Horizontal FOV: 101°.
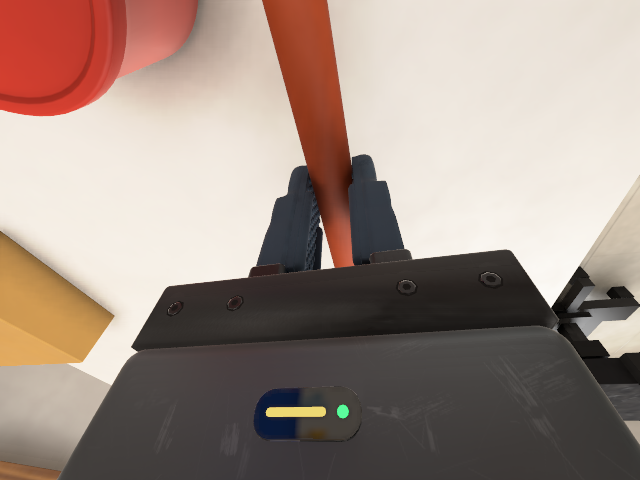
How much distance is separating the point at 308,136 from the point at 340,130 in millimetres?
14

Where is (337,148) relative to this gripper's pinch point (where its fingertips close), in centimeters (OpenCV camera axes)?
(-0.1, -0.8, -3.4)

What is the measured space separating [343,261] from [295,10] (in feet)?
0.39

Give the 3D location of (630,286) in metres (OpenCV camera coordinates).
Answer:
(1.684, 0.252, 1.423)

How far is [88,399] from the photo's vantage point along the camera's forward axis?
1381mm

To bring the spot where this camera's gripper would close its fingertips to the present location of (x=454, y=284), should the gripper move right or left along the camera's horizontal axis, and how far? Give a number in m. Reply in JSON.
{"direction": "right", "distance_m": 0.021}

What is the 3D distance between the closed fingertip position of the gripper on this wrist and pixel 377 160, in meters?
0.07

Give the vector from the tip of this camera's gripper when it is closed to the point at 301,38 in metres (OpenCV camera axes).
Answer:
(-0.015, -0.035, -0.061)

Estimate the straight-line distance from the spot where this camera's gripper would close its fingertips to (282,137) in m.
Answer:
0.08

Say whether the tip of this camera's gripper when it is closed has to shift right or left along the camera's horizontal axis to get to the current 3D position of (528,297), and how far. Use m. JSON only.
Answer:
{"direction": "right", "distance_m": 0.033}

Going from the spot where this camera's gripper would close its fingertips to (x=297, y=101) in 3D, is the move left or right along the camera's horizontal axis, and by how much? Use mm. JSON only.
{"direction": "left", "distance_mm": 17}

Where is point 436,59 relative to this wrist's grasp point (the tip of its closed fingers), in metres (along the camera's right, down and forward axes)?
(0.063, -0.078, 0.012)

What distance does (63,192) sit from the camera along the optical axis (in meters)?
0.24

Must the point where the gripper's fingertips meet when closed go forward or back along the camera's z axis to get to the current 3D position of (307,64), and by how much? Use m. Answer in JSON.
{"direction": "back", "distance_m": 0.056}

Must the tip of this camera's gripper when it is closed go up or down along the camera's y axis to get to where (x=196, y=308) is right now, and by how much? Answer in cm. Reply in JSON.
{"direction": "down", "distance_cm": 5.1}

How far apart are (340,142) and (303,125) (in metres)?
0.02

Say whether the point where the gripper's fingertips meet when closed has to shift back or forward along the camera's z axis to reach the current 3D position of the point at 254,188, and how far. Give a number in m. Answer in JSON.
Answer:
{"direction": "forward", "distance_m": 0.081}

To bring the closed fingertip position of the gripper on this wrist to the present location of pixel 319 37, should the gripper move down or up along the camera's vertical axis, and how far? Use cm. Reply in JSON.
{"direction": "up", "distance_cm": 3.7}

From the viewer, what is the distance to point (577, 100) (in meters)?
0.17

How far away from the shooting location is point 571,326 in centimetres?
141.1
